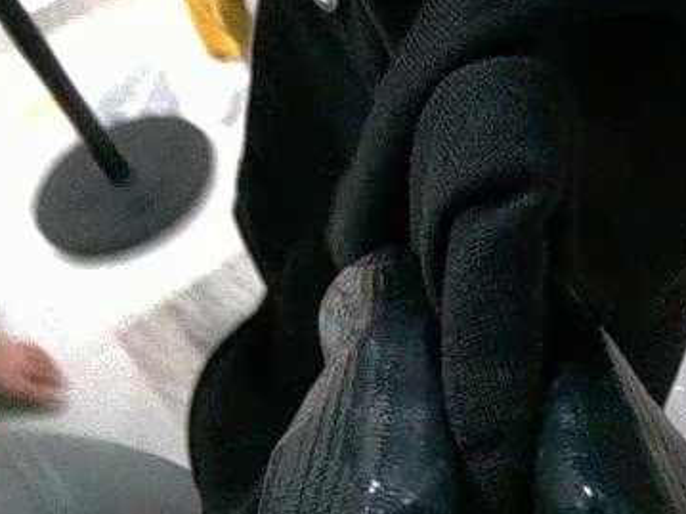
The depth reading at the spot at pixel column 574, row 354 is 7 cm.
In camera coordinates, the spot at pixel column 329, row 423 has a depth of 6 cm.
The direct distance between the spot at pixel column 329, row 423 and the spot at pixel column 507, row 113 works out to 3 cm.
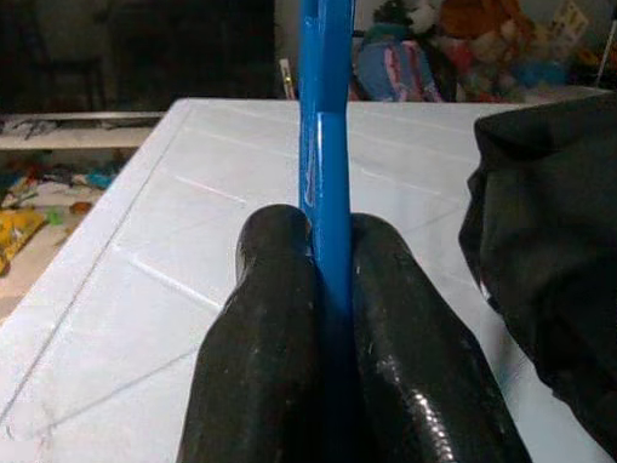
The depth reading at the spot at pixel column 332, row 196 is 8 cm.
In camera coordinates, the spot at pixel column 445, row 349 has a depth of 6 cm.
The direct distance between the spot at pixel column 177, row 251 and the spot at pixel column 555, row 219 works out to 21 cm.
